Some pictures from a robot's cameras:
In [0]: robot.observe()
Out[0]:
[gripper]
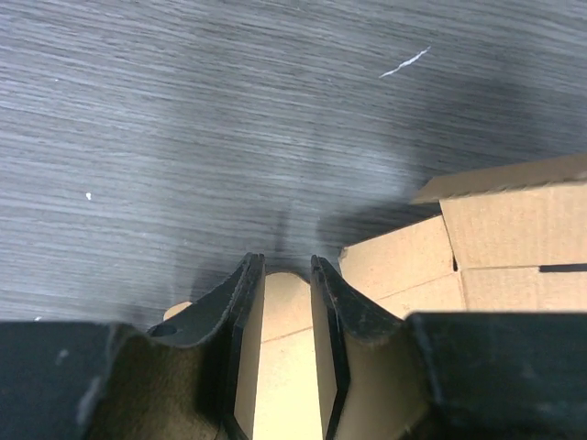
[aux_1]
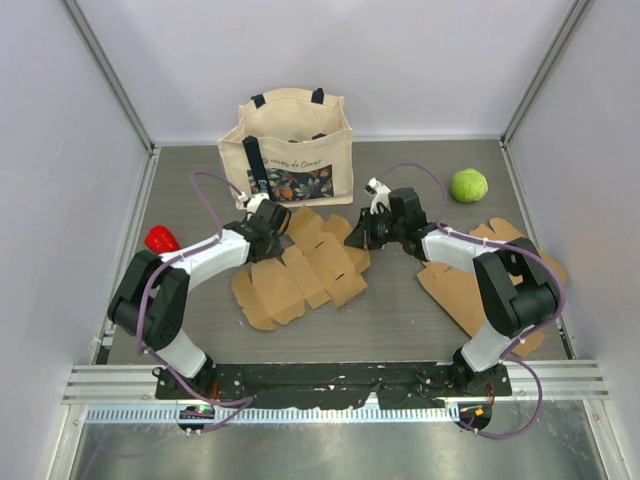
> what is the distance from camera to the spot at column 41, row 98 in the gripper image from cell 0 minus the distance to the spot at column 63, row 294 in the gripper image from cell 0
About -2.4cm.
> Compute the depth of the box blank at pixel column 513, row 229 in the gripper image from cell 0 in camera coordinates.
About 15.7cm.
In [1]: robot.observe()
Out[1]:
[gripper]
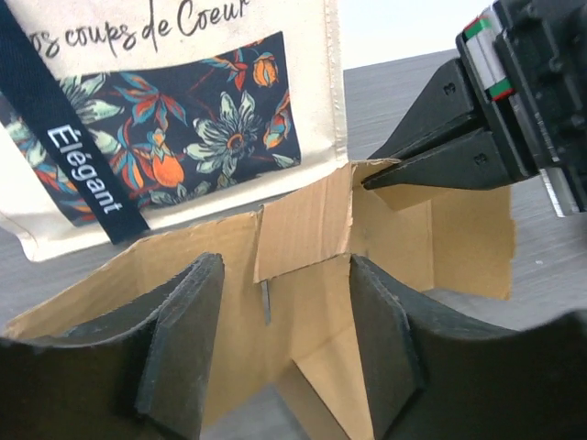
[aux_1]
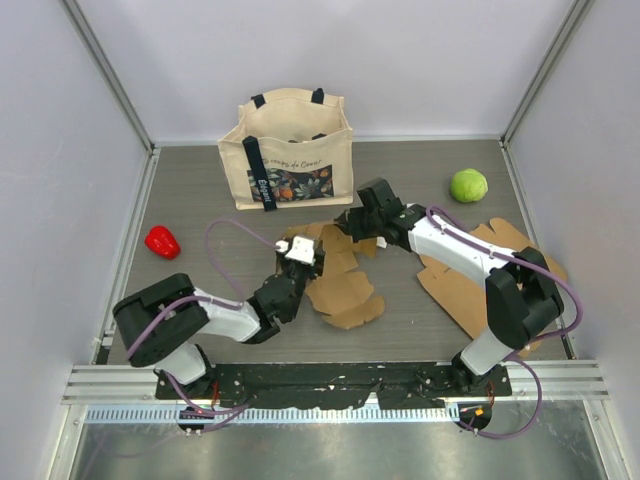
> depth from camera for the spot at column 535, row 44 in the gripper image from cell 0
About 16.4cm.
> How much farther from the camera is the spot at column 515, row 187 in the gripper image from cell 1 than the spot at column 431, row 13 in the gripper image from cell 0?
21.9cm.
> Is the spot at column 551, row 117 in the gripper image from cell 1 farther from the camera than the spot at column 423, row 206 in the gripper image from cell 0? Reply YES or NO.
NO.
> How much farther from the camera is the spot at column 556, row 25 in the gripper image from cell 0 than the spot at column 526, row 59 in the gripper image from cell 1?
3.9cm.
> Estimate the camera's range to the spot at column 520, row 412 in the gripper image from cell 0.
About 2.9cm.
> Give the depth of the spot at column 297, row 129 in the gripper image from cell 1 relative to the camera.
About 35.5cm.
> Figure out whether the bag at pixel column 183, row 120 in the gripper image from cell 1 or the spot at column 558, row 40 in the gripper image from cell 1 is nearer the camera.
The spot at column 558, row 40 in the gripper image from cell 1.
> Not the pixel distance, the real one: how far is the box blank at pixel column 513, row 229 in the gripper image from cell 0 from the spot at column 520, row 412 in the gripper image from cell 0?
About 15.0cm.
